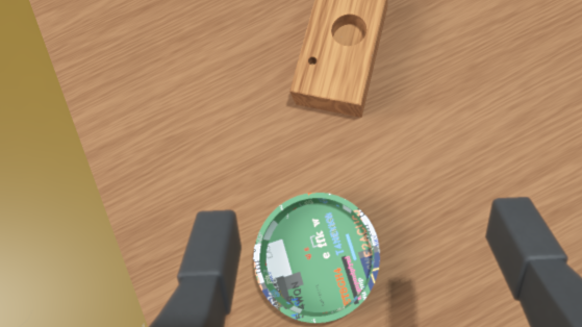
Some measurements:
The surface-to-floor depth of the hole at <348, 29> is 10mm.
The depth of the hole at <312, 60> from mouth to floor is 7mm.
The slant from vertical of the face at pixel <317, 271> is 90°.
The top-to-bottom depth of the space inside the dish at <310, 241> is 11mm.
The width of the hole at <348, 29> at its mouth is 18mm.
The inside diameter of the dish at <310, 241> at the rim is 52mm.
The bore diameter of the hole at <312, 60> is 5mm.
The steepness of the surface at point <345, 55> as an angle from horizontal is 0°.
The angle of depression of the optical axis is 74°.
